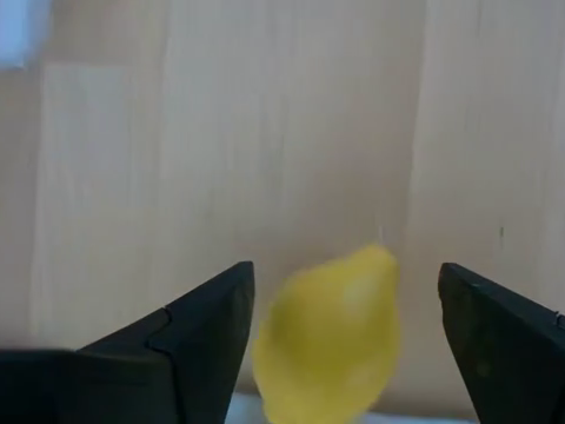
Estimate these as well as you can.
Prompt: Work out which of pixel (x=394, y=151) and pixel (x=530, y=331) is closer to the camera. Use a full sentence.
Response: When pixel (x=394, y=151) and pixel (x=530, y=331) are compared by distance to the camera, the closer is pixel (x=530, y=331).

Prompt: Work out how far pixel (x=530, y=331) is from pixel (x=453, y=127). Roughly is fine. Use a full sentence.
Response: The 3D distance between pixel (x=530, y=331) and pixel (x=453, y=127) comes to 9 cm.

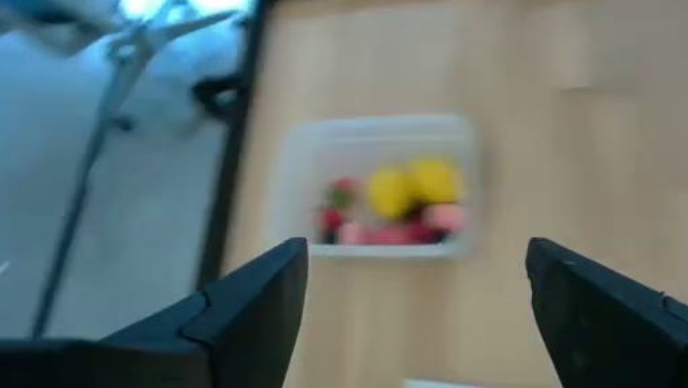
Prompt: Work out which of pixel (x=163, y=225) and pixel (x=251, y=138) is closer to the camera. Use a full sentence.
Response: When pixel (x=163, y=225) and pixel (x=251, y=138) are compared by distance to the camera, the closer is pixel (x=251, y=138).

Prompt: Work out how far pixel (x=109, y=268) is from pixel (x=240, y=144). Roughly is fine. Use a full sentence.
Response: The 3D distance between pixel (x=109, y=268) and pixel (x=240, y=144) comes to 132 cm.

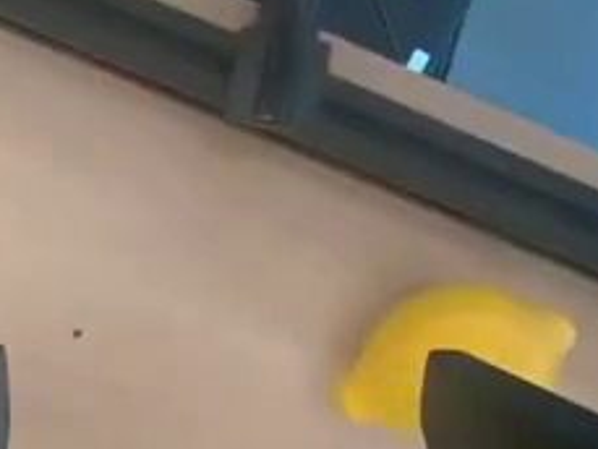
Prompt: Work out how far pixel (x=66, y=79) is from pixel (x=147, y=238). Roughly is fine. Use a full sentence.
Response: The 3D distance between pixel (x=66, y=79) and pixel (x=147, y=238) comes to 5 cm.

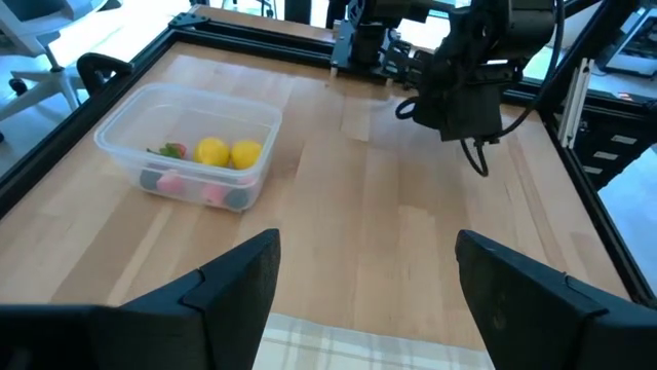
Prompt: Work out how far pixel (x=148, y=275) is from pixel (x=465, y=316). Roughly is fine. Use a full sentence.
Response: The 3D distance between pixel (x=148, y=275) and pixel (x=465, y=316) comes to 33 cm.

